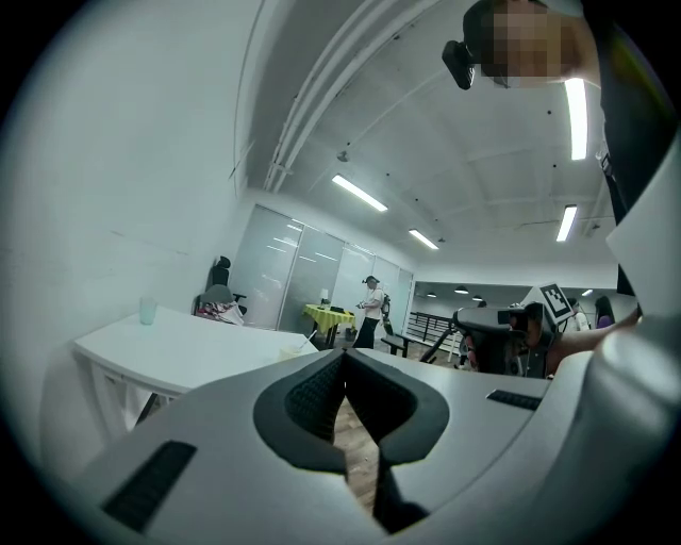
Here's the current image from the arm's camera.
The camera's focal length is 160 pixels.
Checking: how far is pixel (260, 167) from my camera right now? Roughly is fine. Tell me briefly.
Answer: 2.6 m.
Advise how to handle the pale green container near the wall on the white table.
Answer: Grip it gently around its sides and keep it upright in case there is something inside.
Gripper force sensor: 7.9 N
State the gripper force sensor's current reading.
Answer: 7.9 N
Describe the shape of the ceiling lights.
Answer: They are long, narrow, straight strips.
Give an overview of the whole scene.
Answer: A gripper with dark jaws faces a white table in a bright indoor room with white walls and strip lights on the ceiling. A person in a light top stands in the background near frosted glass panels and a table with a yellow-green cover. Another person, with a blurred face and something dark worn on the head, is close by at the upper right.
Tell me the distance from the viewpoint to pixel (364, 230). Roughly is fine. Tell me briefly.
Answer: About 4.0 m from the camera.
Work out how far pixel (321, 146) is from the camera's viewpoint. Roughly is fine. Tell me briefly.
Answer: Depth: 2.3 m.
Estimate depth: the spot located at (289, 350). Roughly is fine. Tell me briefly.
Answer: Depth: 0.5 m.
